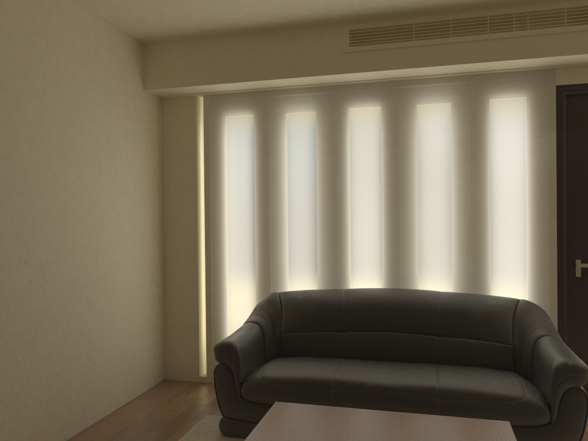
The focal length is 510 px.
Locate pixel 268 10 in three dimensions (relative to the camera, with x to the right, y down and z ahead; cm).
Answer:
(-19, -153, 371)

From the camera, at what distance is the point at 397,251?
4.15 meters

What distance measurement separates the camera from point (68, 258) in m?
3.46

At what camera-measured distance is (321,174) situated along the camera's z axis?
430 cm

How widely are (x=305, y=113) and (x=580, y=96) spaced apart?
2126 millimetres

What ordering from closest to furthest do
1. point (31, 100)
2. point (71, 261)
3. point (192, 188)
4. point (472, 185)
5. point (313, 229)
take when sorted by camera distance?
point (31, 100) → point (71, 261) → point (472, 185) → point (313, 229) → point (192, 188)

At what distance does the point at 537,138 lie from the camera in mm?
3878

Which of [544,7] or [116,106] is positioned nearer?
[544,7]

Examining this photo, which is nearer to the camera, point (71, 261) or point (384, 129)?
point (71, 261)

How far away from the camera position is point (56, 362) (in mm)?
3343

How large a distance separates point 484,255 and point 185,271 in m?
2.57

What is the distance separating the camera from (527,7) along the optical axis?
3.62 meters

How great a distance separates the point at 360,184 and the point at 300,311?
1.16 metres

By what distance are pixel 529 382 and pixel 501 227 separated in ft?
3.99

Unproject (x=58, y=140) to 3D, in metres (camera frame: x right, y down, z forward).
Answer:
(-1.56, -0.53, 3.38)

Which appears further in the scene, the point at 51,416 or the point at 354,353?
the point at 354,353

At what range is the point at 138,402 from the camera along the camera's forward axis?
13.6 ft

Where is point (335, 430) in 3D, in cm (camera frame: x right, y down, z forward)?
(19, 99, 240)

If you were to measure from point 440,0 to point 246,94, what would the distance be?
1.76m

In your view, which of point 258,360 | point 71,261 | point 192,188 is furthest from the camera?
point 192,188

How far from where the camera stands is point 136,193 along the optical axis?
14.1 feet

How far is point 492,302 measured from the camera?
3.68 meters

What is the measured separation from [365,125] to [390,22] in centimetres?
81
